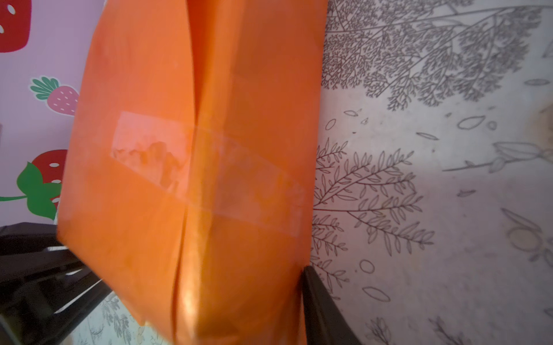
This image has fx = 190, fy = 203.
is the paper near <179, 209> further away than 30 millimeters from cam Yes.
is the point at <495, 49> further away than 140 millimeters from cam No.
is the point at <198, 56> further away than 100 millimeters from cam No.
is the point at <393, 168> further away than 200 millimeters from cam No.
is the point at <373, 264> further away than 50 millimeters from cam Yes.
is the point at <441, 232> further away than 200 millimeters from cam No.
